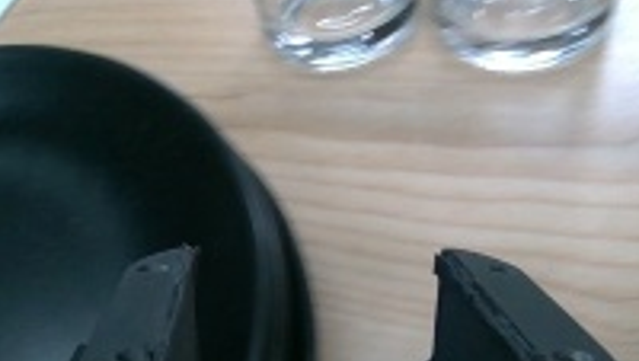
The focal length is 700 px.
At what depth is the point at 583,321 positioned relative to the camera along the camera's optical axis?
0.170 m

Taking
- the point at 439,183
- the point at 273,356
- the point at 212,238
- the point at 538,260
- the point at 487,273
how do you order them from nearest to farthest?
1. the point at 487,273
2. the point at 273,356
3. the point at 212,238
4. the point at 538,260
5. the point at 439,183

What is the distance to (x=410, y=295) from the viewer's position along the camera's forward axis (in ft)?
0.596

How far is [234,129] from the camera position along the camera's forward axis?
0.239 metres

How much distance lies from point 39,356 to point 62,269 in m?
0.026

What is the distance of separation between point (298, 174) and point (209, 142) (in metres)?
0.051

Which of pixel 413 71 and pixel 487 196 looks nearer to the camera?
pixel 487 196

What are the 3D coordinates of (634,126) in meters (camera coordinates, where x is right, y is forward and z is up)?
(0.090, 0.211, 0.015)

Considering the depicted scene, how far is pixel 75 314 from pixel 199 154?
54 millimetres

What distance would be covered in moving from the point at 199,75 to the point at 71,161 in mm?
75

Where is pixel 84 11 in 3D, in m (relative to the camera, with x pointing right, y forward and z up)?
(-0.105, 0.310, 0.075)

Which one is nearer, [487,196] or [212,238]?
[212,238]

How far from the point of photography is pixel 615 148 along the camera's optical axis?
8.12 inches

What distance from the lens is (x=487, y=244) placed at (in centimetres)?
19.0

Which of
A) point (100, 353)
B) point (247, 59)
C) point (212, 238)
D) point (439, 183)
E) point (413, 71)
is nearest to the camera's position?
point (100, 353)

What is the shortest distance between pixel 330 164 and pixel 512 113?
5.8 cm

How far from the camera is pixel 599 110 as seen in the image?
8.58 inches

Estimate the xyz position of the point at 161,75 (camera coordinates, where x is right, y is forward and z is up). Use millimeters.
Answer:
(-61, 267, 40)

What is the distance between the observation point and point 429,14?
0.263m

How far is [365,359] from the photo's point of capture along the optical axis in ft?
0.560

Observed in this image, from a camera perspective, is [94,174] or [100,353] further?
[94,174]

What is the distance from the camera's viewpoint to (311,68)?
0.251 meters

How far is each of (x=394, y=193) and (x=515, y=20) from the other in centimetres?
6.6
